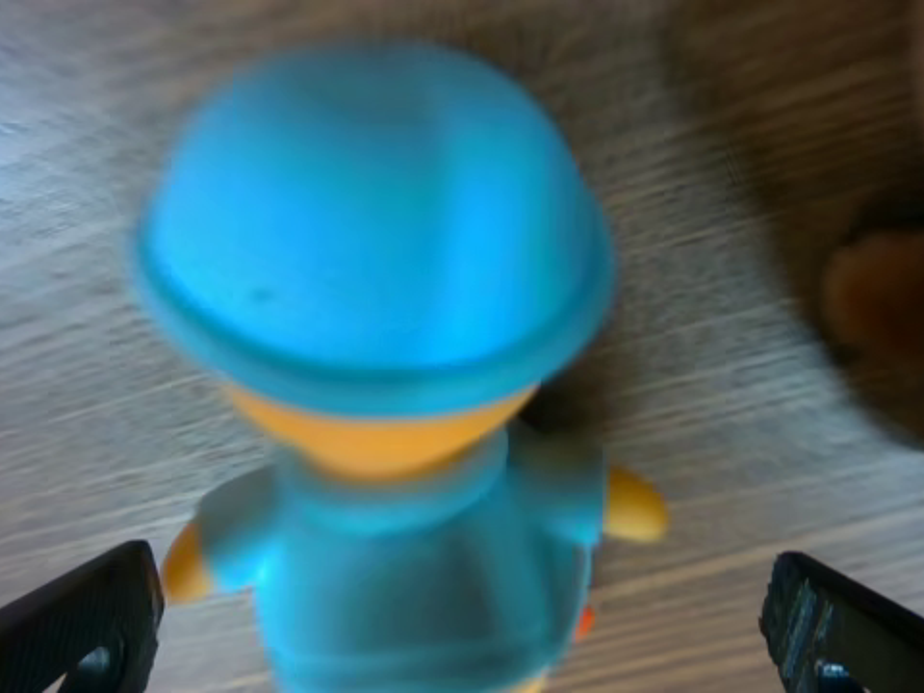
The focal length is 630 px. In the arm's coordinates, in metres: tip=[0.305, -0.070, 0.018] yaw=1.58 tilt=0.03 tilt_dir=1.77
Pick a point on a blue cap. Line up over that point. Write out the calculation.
Blue cap: pixel (374, 253)
Spot straight below the gripper: (472, 573)
Offset right in the image ≈ -0.009 m
Offset up in the image ≈ 0.055 m
Image right, in the arm's axes = (cos(yaw), sin(yaw)) = (cos(1.58), sin(1.58)) = (-0.009, 1.000)
Image up, in the arm's axes = (-sin(yaw), cos(yaw)) = (-1.000, -0.009)
Move = offset right × image right + offset up × image up = -0.009 × (-0.009, 1.000) + 0.055 × (-1.000, -0.009) = (-0.055, -0.009) m
Target = tip + move = (0.305, -0.070) + (-0.055, -0.009) = (0.250, -0.079) m
Distance to move = √((-0.055)² + (-0.009)²) = 0.056 m
Lined up to begin with (within 0.02 m)? 0.056 ≥ 0.02, so no
